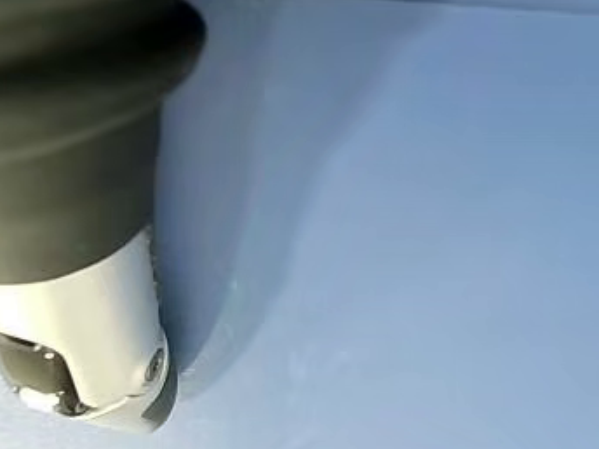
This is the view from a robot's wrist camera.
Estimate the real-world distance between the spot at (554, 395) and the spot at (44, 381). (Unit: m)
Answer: 0.084 metres
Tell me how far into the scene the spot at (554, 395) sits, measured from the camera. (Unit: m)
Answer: 0.100 metres
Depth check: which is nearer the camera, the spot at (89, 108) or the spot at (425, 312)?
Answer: The spot at (89, 108)
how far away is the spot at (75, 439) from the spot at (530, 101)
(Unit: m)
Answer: 0.102 metres
